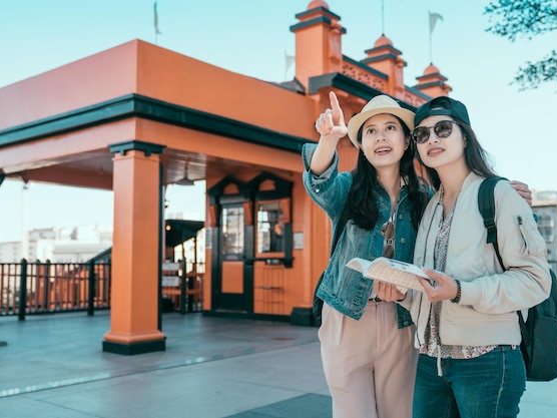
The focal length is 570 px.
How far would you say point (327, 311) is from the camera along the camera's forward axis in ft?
7.71

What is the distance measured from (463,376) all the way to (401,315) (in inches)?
15.4

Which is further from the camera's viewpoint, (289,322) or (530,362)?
(289,322)

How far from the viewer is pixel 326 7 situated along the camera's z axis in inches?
437

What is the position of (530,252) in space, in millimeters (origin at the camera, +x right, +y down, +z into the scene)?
(814, 139, 1842)

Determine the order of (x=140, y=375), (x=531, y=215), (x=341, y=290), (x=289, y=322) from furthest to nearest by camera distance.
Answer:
(x=289, y=322) → (x=140, y=375) → (x=341, y=290) → (x=531, y=215)

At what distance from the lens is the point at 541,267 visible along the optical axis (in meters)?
1.85

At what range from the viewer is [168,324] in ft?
37.3

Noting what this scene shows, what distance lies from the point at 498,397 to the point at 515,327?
239 millimetres

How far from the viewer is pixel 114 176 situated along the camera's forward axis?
7.91 m

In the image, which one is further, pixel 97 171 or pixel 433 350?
pixel 97 171

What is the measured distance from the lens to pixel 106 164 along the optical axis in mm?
10542

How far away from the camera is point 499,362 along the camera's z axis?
187 cm

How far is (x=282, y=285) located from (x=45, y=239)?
75.3 metres

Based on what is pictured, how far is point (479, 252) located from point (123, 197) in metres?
6.45

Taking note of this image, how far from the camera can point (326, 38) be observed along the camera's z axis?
11.1 meters

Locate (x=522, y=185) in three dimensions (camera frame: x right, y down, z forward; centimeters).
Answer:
(92, -9, 214)

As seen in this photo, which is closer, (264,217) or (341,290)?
(341,290)

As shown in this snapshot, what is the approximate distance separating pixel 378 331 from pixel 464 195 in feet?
2.07

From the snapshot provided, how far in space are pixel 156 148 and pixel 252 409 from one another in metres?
4.29

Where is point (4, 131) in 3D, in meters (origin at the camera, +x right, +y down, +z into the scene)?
(-4.56, -1.28, 9.51)

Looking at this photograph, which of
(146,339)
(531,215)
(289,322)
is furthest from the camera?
(289,322)

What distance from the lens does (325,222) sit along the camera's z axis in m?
11.2
